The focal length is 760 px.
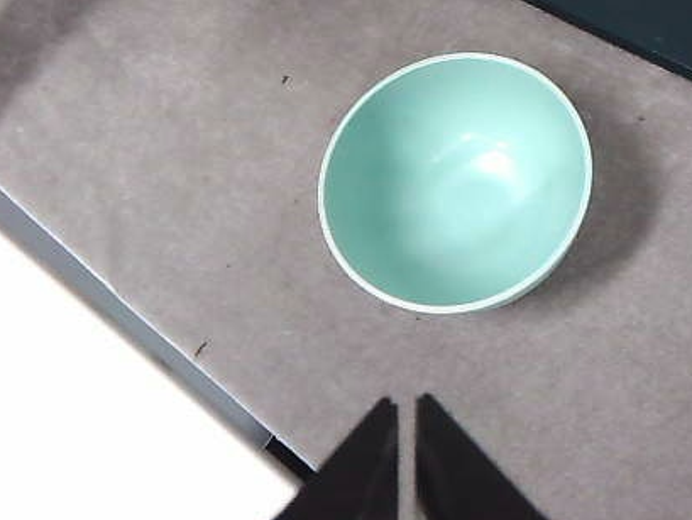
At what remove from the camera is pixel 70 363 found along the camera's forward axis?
1.413 ft

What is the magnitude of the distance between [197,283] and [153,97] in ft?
0.42

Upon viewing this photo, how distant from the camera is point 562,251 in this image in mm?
300

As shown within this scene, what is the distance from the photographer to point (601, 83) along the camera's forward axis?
36.8 cm

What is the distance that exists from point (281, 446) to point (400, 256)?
4.33 inches

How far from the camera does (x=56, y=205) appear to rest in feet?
1.54

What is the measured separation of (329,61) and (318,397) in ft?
0.62

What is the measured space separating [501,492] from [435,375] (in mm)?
270

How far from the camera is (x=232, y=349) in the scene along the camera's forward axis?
398 millimetres

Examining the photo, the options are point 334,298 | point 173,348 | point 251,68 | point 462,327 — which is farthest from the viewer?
point 251,68

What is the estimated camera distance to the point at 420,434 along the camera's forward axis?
106 millimetres

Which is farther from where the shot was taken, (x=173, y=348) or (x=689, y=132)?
(x=173, y=348)

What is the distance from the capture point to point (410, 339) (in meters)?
0.37

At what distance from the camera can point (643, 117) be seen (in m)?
0.35

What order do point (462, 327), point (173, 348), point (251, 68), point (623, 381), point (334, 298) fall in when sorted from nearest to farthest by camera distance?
point (623, 381) → point (462, 327) → point (334, 298) → point (173, 348) → point (251, 68)

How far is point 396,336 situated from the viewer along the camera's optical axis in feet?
1.21

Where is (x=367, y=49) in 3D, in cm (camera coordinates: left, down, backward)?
(-1.2, -11.8, -42.4)

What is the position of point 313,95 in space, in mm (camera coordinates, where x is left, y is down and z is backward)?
(18, -92, -428)

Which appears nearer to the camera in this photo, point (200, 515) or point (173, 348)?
point (200, 515)

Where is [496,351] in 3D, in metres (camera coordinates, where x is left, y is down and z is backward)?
(-0.070, 0.042, -0.350)

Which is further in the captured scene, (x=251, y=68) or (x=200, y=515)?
(x=251, y=68)

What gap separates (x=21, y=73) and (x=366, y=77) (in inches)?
9.53

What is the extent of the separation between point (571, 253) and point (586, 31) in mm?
118
